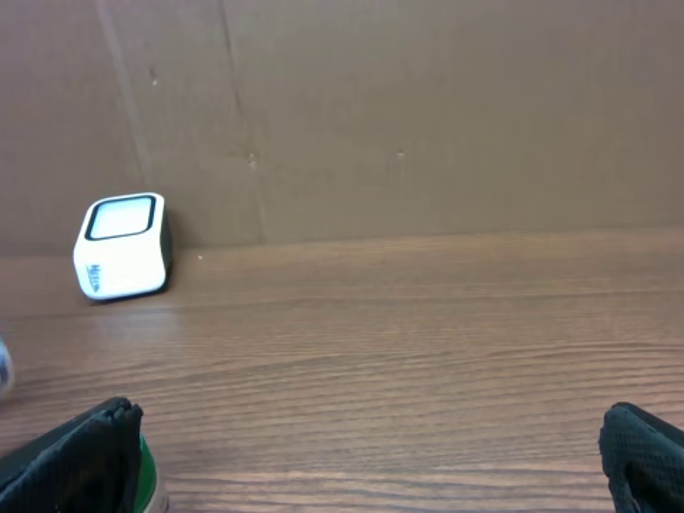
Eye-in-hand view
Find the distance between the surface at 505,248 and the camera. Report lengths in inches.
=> around 22.6 inches
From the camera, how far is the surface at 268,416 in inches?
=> around 14.0 inches
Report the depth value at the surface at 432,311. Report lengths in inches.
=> around 18.2 inches
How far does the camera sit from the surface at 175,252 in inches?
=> around 26.1 inches
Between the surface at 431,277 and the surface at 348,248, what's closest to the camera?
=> the surface at 431,277
